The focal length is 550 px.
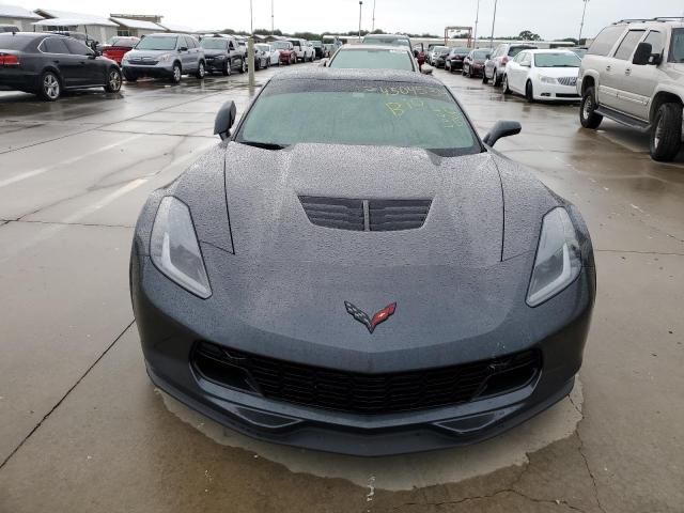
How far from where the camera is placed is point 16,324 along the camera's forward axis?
3.11 meters

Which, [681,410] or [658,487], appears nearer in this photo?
[658,487]

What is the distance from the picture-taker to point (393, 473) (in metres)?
2.12

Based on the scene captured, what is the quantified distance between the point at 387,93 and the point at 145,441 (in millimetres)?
2696

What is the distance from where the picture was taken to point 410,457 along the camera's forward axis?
7.22 feet

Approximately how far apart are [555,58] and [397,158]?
48.3 feet

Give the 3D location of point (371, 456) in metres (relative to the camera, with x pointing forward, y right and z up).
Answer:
(1.87, 0.10, -0.68)

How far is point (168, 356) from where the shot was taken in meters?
2.04

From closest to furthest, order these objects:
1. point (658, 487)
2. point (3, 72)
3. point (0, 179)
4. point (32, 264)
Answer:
point (658, 487), point (32, 264), point (0, 179), point (3, 72)

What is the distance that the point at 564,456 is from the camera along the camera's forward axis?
87.4 inches

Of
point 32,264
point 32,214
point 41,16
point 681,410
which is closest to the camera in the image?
point 681,410

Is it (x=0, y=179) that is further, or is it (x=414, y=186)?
(x=0, y=179)

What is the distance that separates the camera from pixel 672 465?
2172 millimetres

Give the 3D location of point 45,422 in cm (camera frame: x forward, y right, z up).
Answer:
(234, -126, -70)

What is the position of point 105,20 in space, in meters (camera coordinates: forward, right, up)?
(62.22, -26.74, 26.61)

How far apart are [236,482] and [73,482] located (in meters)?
0.60

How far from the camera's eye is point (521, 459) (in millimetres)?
2201

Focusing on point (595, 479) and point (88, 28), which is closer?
point (595, 479)

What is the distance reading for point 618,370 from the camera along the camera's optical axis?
2.79 meters

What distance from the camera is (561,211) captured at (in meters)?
2.55

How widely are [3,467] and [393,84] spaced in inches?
126

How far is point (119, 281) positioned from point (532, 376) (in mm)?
2739

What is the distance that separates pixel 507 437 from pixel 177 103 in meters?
13.8
